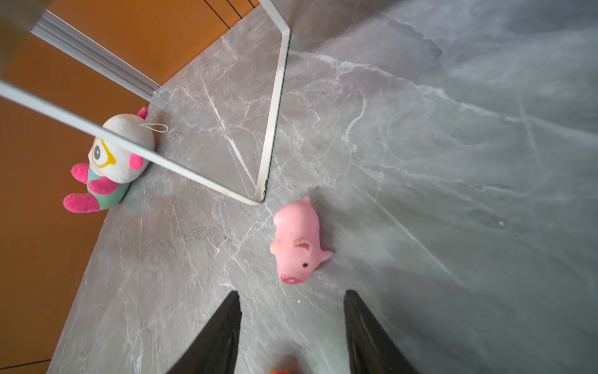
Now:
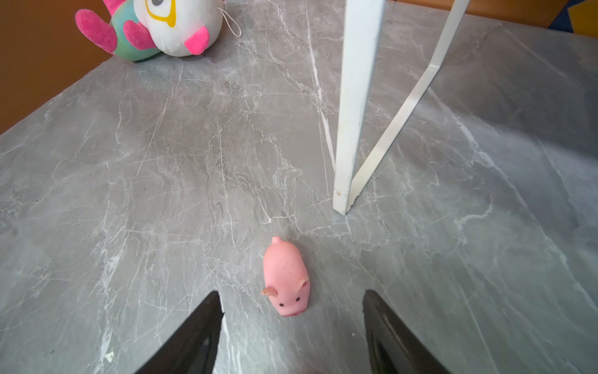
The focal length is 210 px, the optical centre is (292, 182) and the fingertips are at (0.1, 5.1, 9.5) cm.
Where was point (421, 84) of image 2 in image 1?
[282, 53]
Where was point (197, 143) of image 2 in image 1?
[163, 229]
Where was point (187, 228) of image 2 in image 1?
[173, 300]
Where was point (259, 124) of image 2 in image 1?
[194, 181]
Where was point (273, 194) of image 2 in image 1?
[215, 228]
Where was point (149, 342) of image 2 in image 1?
out of view
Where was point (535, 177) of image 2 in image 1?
[390, 43]
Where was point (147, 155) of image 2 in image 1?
[139, 264]
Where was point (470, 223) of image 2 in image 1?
[354, 129]
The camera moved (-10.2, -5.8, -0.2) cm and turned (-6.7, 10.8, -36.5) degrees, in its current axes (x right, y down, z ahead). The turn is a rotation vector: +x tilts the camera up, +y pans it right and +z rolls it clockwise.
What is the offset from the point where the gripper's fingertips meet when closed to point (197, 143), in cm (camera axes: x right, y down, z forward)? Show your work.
Match in image 1: (163, 229)
Lens distortion: small
Without the rotation = (163, 229) rotated by (6.7, -10.8, 36.5) degrees = (107, 98)
Parallax in x = 107 - 197 = -90 px
Pixels from centre = 107 - 292 = -185 px
Depth = (focal length · move right - pixels from centre · move ahead) / parallax = (210 · (-10.2) - (-185) · (-0.2)) / (-90) = (-2142 - 37) / (-90) = -2179 / (-90) = 24.2 cm
Right of the camera ≈ -10.9 cm
Down from the camera ≈ -4.2 cm
Offset = (right, down, depth) - fingertips = (-10.9, -4.2, 24.2) - (0.1, 5.1, 9.5) = (-11.0, -9.3, 14.7) cm
If I closed now, would that point be between the fingertips? no
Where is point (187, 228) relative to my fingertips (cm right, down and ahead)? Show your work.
Match in image 1: (173, 300)
Lens distortion: small
Without the rotation = (173, 300) rotated by (6.7, -10.8, 36.5) degrees = (73, 171)
Parallax in x = 73 - 187 = -114 px
Pixels from centre = 73 - 292 = -219 px
Depth = (focal length · move right - pixels from centre · move ahead) / parallax = (210 · (-10.2) - (-219) · (-0.2)) / (-114) = (-2142 - 43.8) / (-114) = -2185.8 / (-114) = 19.2 cm
Right of the camera ≈ -9.5 cm
Down from the camera ≈ 3.9 cm
Offset = (right, down, depth) - fingertips = (-9.5, 3.9, 19.2) - (0.1, 5.1, 9.5) = (-9.6, -1.2, 9.7) cm
If I closed now, would that point be between the fingertips? no
